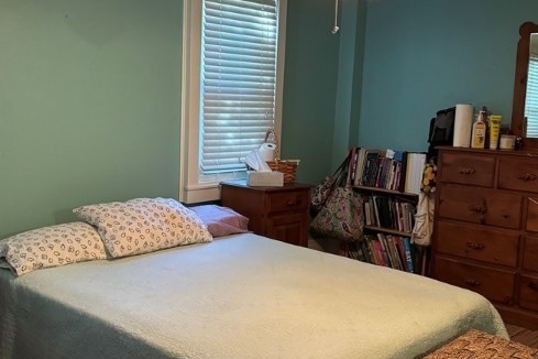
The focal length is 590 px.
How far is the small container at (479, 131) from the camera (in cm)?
403.9
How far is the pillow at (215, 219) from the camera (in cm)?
380.9
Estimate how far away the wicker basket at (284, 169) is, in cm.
427.7
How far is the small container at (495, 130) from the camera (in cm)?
400.8
